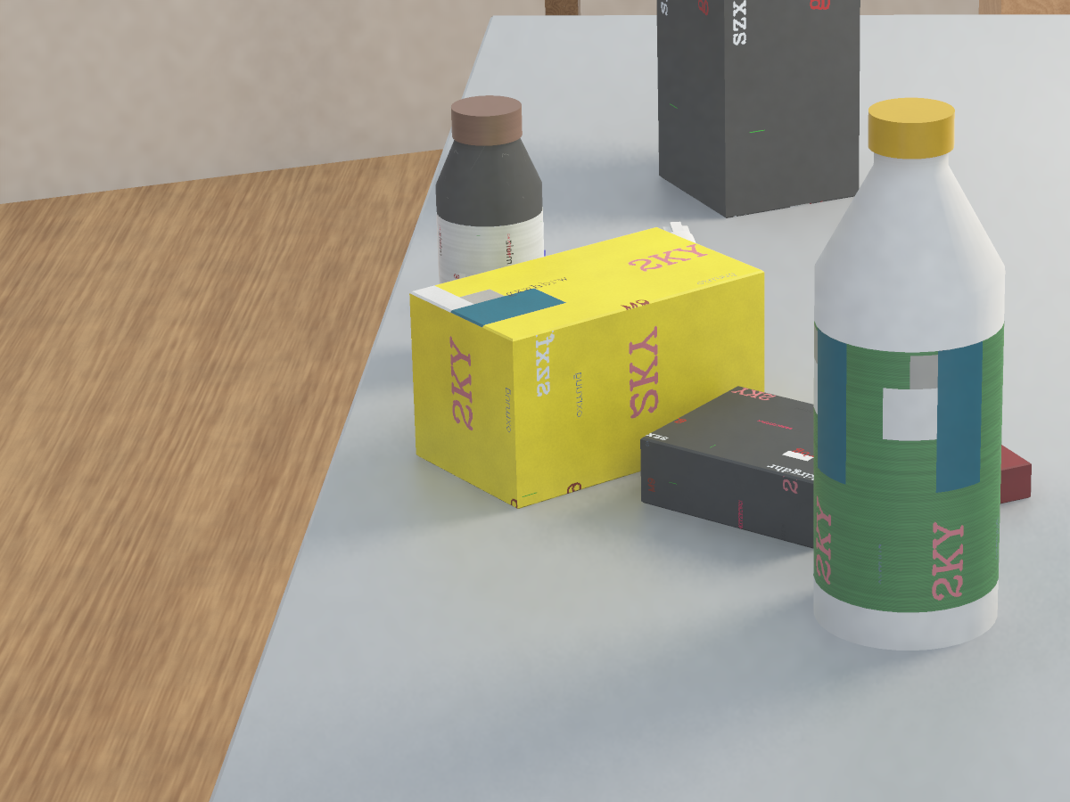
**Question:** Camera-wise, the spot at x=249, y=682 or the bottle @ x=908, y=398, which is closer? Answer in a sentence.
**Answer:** It's the bottle @ x=908, y=398.

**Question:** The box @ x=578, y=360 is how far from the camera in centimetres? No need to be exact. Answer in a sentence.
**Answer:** That's 144 centimetres.

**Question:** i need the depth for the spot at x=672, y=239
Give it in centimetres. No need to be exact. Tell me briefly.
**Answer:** About 152 centimetres from the camera.

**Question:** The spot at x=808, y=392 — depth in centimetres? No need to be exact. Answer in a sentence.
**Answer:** I'd estimate 155 centimetres.

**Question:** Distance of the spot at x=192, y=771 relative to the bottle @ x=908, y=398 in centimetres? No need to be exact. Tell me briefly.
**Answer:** ~174 centimetres

